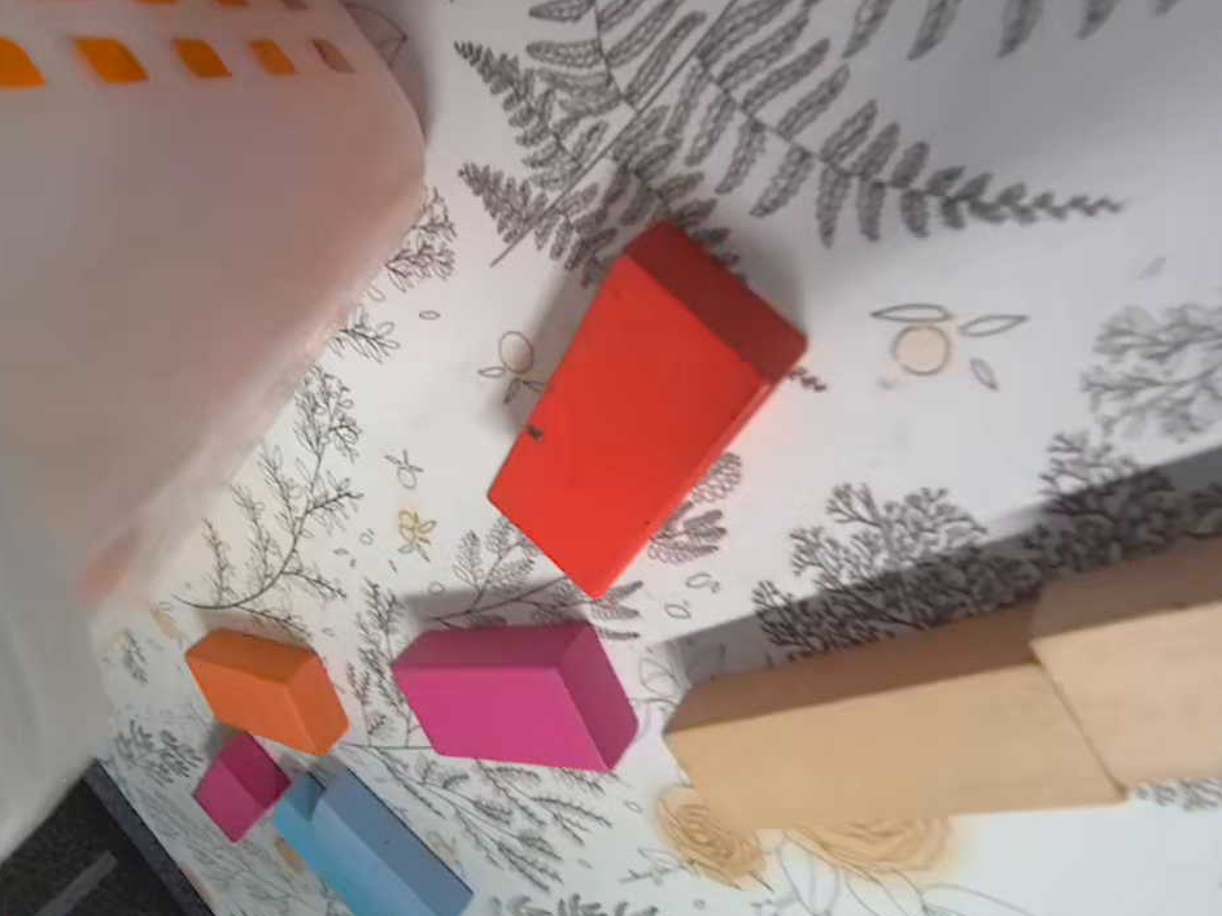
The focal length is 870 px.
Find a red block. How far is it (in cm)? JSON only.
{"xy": [679, 354], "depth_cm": 13.4}
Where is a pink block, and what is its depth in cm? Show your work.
Pixel: (515, 694)
Opposite edges: (515, 627), (515, 762)
Size in pixels = 762 - 627 = 135 px
Physical size ~ 3.2 cm
Depth = focal length * physical size / size in pixels = 870 * 3.2 / 135 = 20.6 cm
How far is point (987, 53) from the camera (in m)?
0.107
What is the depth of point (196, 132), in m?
0.105
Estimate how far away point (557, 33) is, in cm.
13.8
